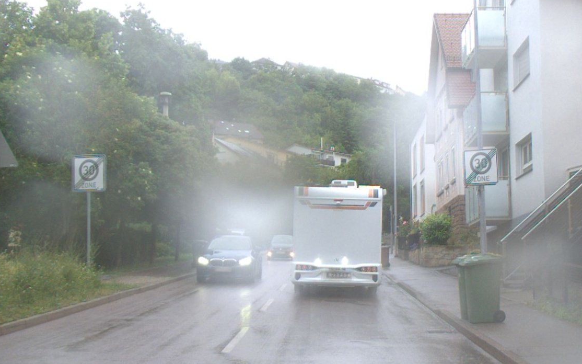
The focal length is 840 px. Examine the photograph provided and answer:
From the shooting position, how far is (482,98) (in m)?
33.2

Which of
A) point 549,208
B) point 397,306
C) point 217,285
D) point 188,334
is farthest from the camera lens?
point 217,285

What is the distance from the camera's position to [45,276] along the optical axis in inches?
691

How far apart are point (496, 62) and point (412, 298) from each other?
12.5 metres

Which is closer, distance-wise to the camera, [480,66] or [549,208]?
[549,208]

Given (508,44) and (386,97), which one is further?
(508,44)

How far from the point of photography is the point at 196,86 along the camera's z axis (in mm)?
64060

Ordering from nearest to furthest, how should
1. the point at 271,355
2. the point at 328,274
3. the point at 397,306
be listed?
the point at 271,355 → the point at 397,306 → the point at 328,274

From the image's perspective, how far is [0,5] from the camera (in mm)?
13874

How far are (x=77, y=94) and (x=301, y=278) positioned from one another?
11.5 m

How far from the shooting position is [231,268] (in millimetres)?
26455

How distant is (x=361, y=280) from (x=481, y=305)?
667 centimetres

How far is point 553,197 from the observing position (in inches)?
917

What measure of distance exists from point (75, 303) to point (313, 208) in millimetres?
6113

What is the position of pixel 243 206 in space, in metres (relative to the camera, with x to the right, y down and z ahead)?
(-3.09, 1.57, 55.95)

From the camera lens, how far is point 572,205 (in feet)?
66.3

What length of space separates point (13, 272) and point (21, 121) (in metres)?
10.6

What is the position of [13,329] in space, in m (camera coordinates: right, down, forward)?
(-4.23, 2.16, 13.16)

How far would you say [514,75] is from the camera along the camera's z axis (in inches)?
1078

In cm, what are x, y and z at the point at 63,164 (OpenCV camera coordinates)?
(-695, -49, 2651)

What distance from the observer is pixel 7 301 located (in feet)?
50.0

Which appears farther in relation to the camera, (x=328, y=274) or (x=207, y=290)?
(x=207, y=290)

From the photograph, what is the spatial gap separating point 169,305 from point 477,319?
24.7 feet
